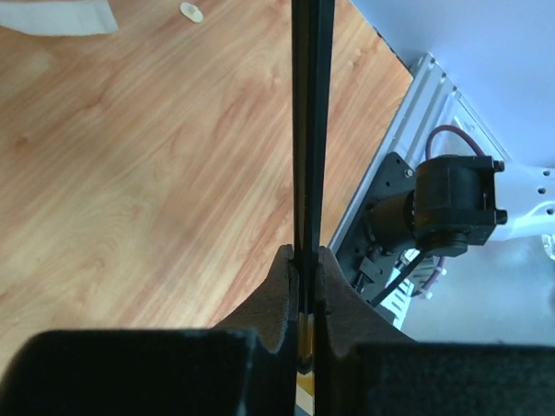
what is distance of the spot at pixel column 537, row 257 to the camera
64.1 cm

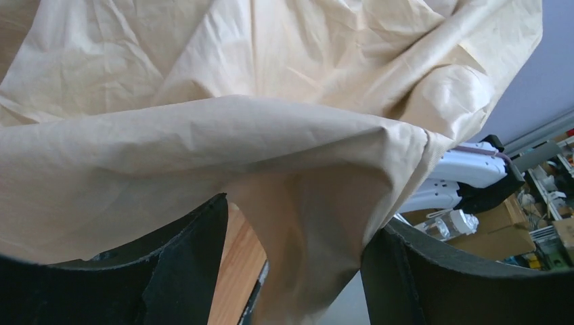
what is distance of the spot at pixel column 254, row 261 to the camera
52.4 cm

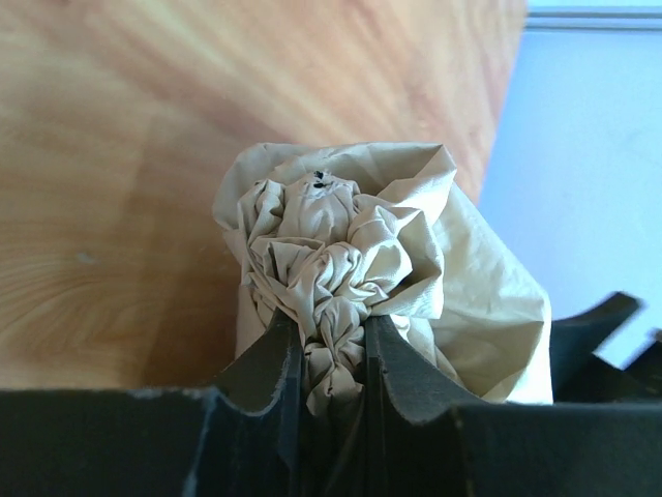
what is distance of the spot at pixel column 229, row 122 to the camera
18.7 cm

